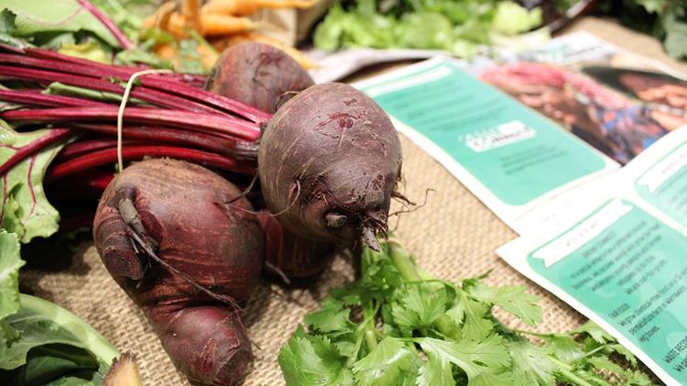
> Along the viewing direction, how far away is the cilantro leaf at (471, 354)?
11.7 inches
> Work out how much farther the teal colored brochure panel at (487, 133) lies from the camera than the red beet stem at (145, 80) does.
4.3 inches
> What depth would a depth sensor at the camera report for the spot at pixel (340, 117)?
12.1 inches
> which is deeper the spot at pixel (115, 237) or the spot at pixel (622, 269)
the spot at pixel (622, 269)
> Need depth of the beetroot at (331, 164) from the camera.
11.8 inches
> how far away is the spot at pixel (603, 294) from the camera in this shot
14.3 inches
